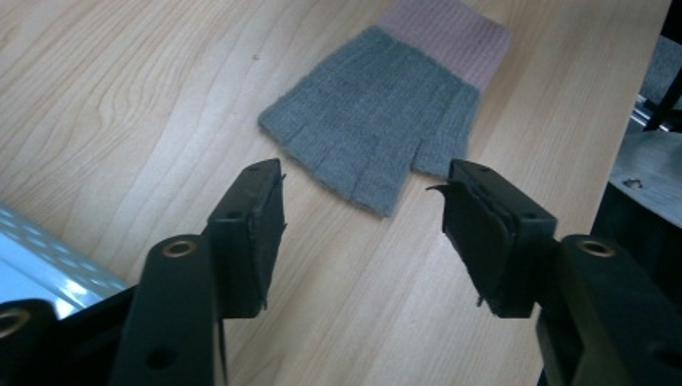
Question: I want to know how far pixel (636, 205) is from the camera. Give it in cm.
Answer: 23.3 cm.

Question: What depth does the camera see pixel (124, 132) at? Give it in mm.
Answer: 191 mm.

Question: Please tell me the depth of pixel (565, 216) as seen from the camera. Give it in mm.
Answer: 217 mm.

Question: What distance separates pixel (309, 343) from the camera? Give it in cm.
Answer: 17.4 cm.

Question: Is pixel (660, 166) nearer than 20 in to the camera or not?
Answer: Yep.

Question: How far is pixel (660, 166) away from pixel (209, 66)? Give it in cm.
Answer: 30.9 cm.

